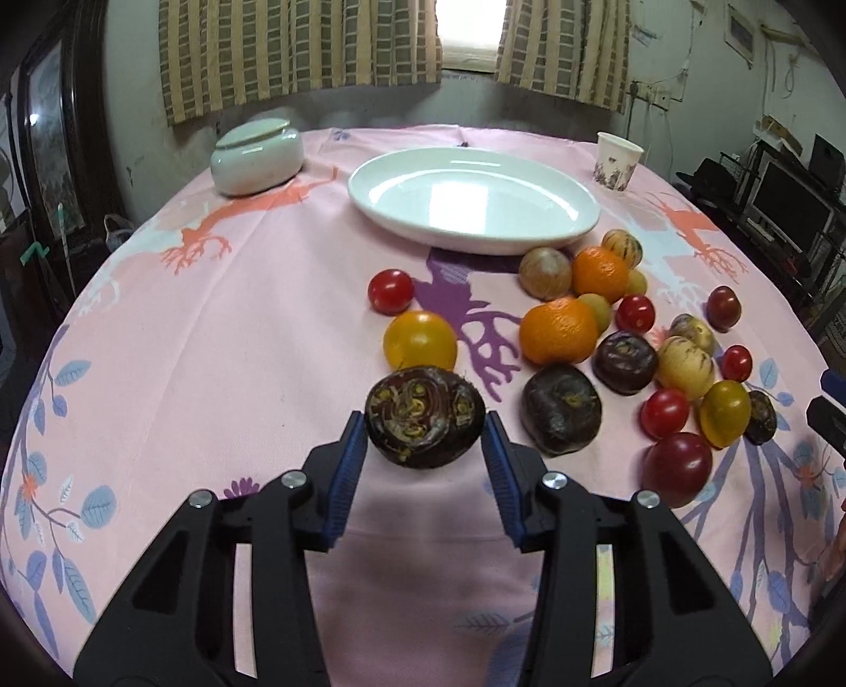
Question: The dark fruit seen at (x=424, y=416) — how wide is it in reality in cm?
Answer: ~4.2 cm

Question: distance camera the paper cup
In cm, please.
Answer: ~33.6 cm

Question: Between the dark chestnut seen at (x=624, y=359) and the white plate, what's closest to the camera?
Answer: the dark chestnut

